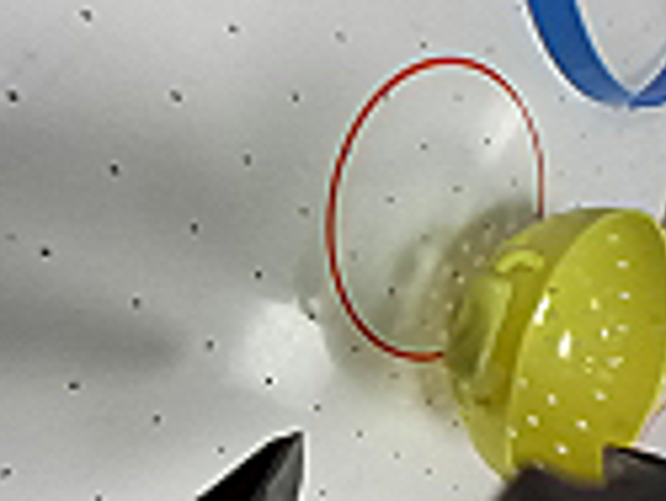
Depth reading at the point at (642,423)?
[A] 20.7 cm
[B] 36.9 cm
[A] 20.7 cm
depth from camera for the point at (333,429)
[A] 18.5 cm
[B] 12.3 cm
[A] 18.5 cm
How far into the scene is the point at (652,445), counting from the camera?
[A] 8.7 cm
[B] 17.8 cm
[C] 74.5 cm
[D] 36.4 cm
[D] 36.4 cm
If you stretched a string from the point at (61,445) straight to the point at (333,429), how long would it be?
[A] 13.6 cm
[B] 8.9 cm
[B] 8.9 cm
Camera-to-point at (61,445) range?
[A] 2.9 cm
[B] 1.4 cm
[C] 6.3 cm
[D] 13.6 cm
[D] 13.6 cm
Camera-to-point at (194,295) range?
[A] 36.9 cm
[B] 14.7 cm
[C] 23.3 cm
[B] 14.7 cm
